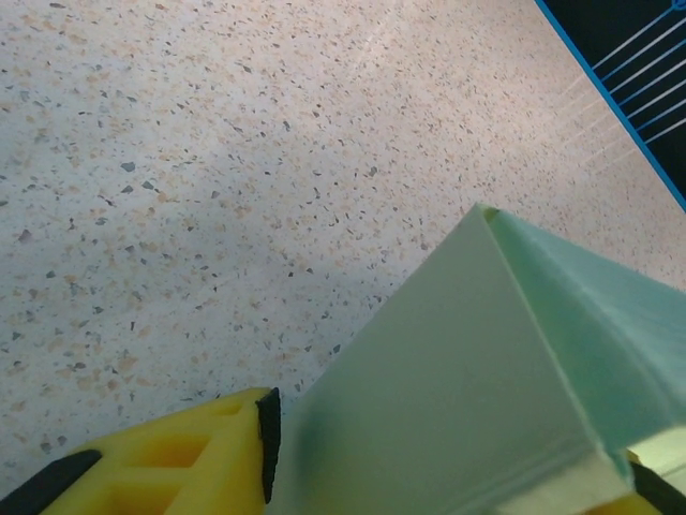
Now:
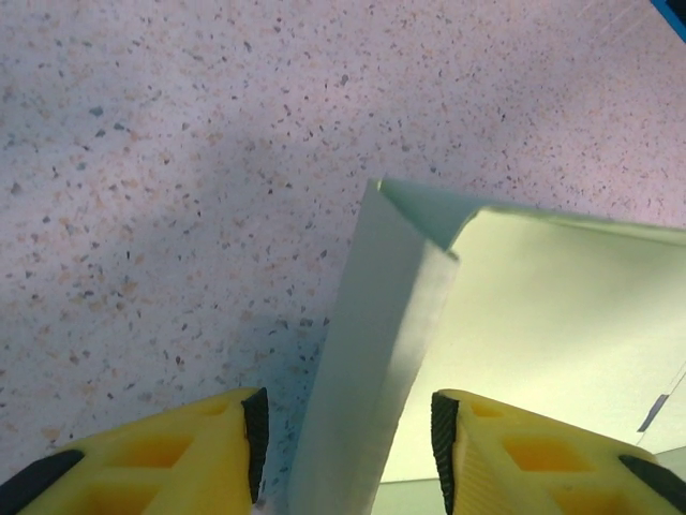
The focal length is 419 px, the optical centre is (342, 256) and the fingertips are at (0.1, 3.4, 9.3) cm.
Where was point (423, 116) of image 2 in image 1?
[443, 217]
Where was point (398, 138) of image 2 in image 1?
[418, 236]
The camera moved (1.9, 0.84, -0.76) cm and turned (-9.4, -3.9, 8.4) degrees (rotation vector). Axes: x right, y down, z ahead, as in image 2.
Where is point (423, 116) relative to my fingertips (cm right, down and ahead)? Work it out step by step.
Match in image 1: (443, 217)
Lens distortion: small
Without the rotation = (443, 217) rotated by (9.4, 3.9, -8.4) degrees = (465, 127)
Shift in x = 465 - 423 = 42 px
Pixels from centre = 465 - 342 = 123 px
Depth = (focal length * move right - pixels from centre * move ahead) / shift = (419 * 1.9 - 123 * (-0.76)) / 42 = (796.1 - (-93.48)) / 42 = 889.58 / 42 = 21.2 cm
Right of the camera = (x - centre x) * depth / focal length = (423 - 342) * 21.2 / 419 = 4.1 cm
Down from the camera = (y - centre y) * depth / focal length = (116 - 256) * 21.2 / 419 = -7.1 cm
Offset = (right, down, depth) - fingertips = (4.1, -7.1, 21.2) - (0.1, 3.4, 9.3) = (4.0, -10.5, 11.9) cm
Between the fingers? no
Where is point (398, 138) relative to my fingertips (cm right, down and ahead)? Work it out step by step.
Match in image 1: (418, 236)
Lens distortion: small
Without the rotation = (418, 236) rotated by (9.4, 3.9, -8.4) degrees = (441, 152)
Shift in x = 441 - 398 = 43 px
Pixels from centre = 441 - 342 = 99 px
Depth = (focal length * move right - pixels from centre * move ahead) / shift = (419 * 1.9 - 99 * (-0.76)) / 43 = (796.1 - (-75.24)) / 43 = 871.34 / 43 = 20.3 cm
Right of the camera = (x - centre x) * depth / focal length = (398 - 342) * 20.3 / 419 = 2.7 cm
Down from the camera = (y - centre y) * depth / focal length = (138 - 256) * 20.3 / 419 = -5.7 cm
Offset = (right, down, depth) - fingertips = (2.7, -5.7, 20.3) - (0.1, 3.4, 9.3) = (2.6, -9.1, 11.0) cm
Between the fingers? no
